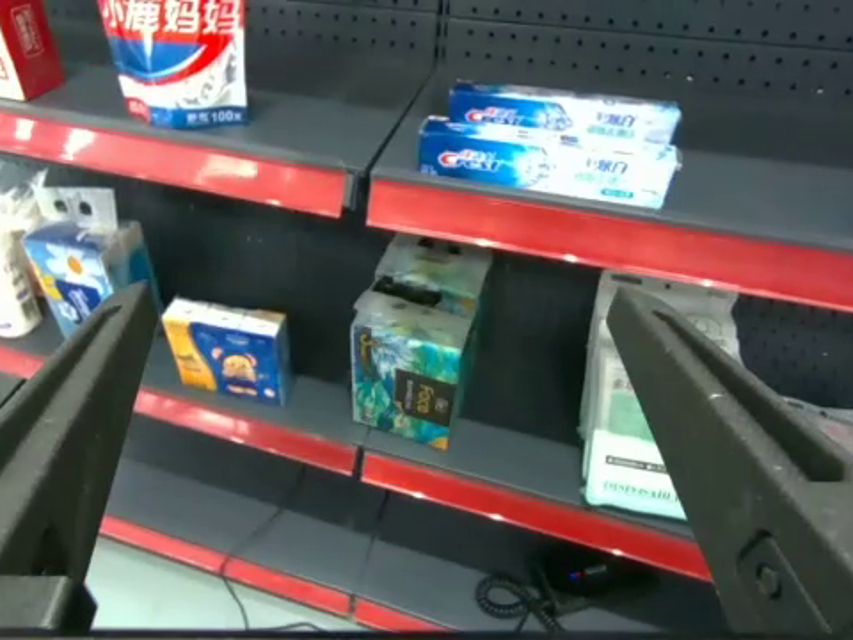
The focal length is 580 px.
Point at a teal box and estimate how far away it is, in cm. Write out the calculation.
Position in the image: (87, 260)
Edge pixels: (41, 284), (147, 257)
Size in pixels = √((147 - 41)² + (284 - 257)²) = 109 px
True size ≈ 15.1 cm
Distance from the camera = focal length × true size / size in pixels = 580 × 15.1 / 109 = 80.3 cm
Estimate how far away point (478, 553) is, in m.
1.023
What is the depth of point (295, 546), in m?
1.010
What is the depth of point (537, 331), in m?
0.907
